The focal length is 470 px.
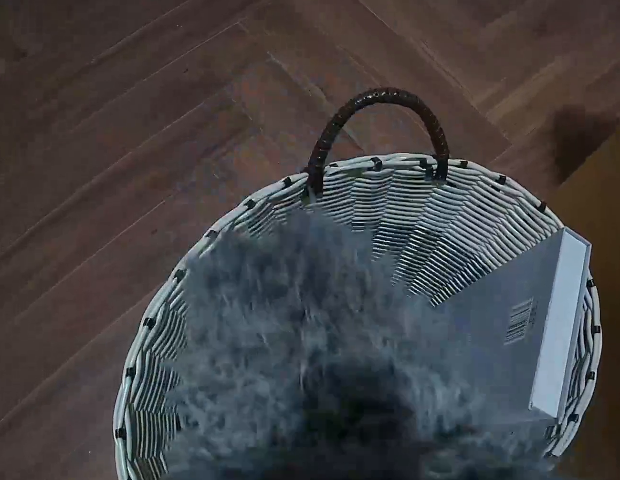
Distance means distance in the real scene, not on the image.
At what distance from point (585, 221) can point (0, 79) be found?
1001 millimetres

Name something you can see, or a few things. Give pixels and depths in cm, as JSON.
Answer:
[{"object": "thin book", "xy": [517, 313], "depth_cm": 35.7}]

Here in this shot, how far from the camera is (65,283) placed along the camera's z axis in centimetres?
70.5

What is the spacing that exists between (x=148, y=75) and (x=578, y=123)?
76.3 cm

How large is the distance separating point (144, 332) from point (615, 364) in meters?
0.446

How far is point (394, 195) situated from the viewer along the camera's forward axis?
43.9 cm

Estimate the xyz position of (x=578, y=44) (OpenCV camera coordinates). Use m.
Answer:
(0.523, -0.405, 0.874)

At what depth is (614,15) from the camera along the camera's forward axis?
0.912m

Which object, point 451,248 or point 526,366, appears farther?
point 451,248

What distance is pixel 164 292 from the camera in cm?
35.4

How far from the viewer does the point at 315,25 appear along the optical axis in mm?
879

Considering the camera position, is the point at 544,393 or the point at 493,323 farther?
the point at 493,323

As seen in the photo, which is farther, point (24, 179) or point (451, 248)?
point (24, 179)

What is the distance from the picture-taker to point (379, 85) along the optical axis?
0.828 m

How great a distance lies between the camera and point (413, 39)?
86.7cm

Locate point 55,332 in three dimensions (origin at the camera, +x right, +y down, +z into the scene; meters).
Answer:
(-0.375, 0.127, 0.678)

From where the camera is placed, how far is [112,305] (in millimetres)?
691

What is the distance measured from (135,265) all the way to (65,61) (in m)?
0.428
